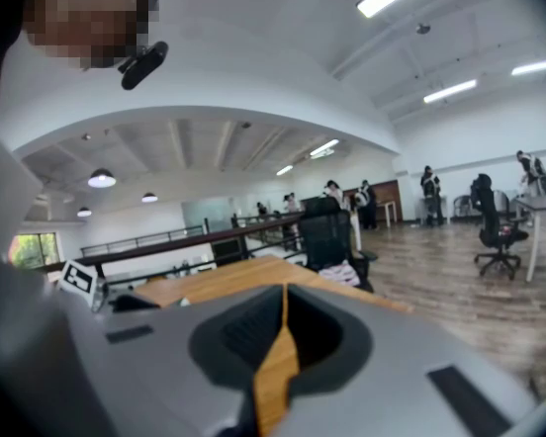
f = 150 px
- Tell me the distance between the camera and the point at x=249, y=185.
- about 21.2 feet
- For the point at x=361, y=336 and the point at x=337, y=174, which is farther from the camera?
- the point at x=337, y=174
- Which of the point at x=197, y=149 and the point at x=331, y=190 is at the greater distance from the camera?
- the point at x=197, y=149
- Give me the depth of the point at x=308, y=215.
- about 4.6 feet
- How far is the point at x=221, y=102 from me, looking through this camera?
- about 4.0 feet
